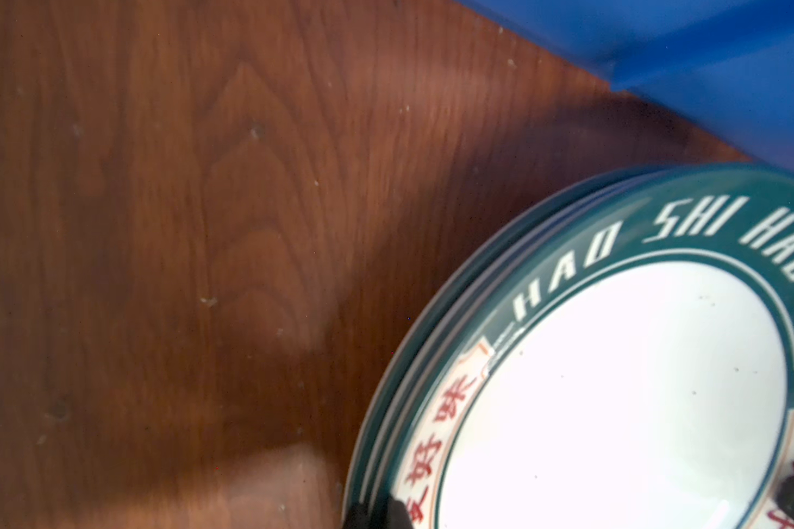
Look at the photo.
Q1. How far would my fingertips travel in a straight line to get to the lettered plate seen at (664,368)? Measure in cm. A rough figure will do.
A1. 11 centimetres.

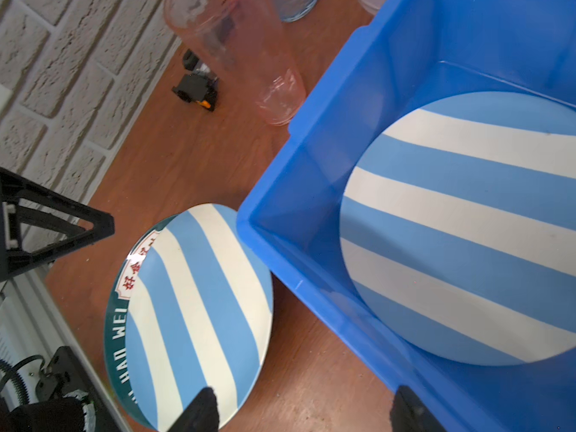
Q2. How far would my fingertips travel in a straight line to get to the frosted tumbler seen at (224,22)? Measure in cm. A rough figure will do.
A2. 25 centimetres.

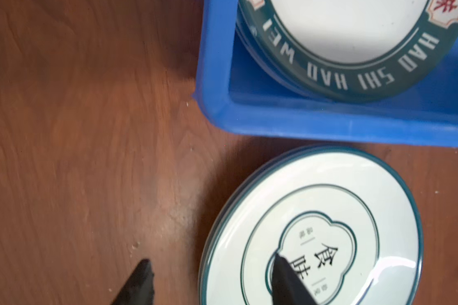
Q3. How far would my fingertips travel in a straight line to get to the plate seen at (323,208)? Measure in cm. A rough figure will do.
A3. 17 centimetres.

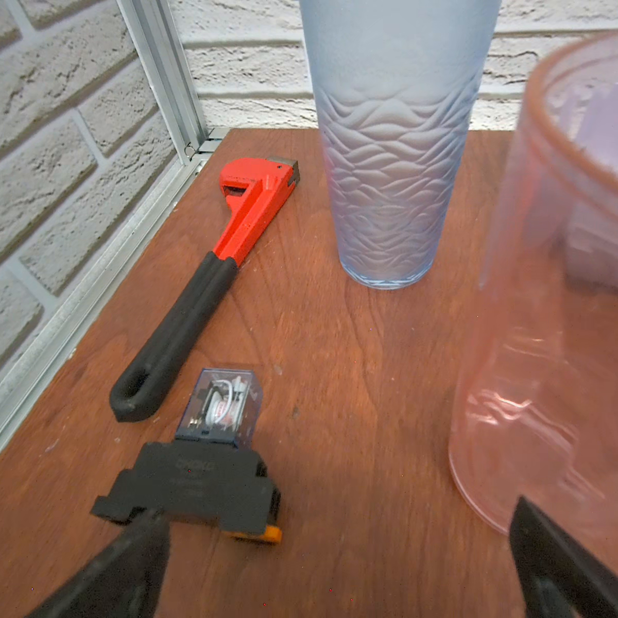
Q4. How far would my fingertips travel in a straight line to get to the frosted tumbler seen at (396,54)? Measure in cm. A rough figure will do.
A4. 15 centimetres.

